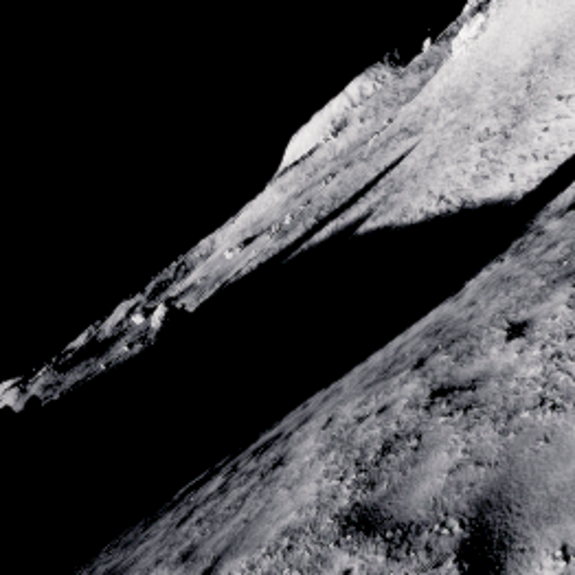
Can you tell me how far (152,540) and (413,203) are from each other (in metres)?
43.6

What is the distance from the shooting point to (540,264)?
34.8 ft

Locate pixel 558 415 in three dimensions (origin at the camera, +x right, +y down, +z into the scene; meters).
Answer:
(1.90, 0.90, 4.86)

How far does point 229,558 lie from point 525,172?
115 feet

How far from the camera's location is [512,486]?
173 inches

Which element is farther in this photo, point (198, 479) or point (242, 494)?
point (198, 479)

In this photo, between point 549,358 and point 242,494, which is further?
point 242,494

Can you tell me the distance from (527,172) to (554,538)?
3692cm

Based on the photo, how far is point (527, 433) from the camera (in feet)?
16.3

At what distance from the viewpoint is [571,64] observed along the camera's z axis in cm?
4626

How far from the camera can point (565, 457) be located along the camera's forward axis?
4.27 metres

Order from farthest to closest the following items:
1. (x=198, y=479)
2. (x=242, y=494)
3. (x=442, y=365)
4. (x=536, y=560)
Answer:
(x=198, y=479)
(x=242, y=494)
(x=442, y=365)
(x=536, y=560)

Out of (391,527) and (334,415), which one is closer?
(391,527)

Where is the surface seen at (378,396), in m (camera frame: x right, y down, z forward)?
(1.29, 1.52, 9.72)

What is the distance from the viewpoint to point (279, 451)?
11.9 m

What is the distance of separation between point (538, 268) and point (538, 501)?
22.4 feet

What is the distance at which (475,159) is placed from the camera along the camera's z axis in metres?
48.8

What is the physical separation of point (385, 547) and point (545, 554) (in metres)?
1.53

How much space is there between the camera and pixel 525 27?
71080 millimetres

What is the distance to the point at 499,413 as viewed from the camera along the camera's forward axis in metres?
5.70

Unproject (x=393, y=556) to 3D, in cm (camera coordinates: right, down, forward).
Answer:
(72, 180, 464)

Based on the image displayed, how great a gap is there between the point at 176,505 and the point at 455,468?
10937 mm

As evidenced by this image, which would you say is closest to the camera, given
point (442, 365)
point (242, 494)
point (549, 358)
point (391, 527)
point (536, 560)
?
point (536, 560)
